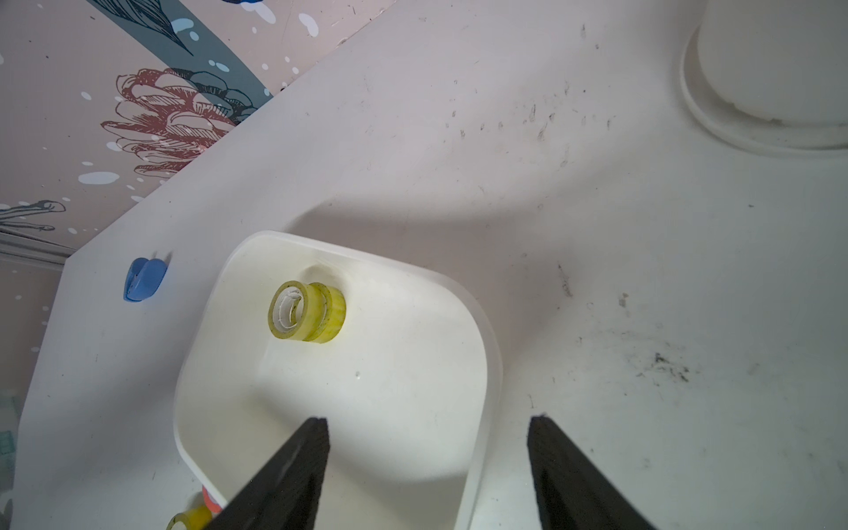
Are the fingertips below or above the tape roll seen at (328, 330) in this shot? In the shot, the fingertips are below the tape roll seen at (328, 330).
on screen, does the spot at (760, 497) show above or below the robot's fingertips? The spot at (760, 497) appears below the robot's fingertips in the photo.
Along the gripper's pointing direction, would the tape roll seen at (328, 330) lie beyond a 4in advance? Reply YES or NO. YES.
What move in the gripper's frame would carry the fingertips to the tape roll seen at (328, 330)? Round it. Go 3in left, 3in down and 5in forward.
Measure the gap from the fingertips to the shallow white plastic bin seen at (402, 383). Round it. 5in from the fingertips.
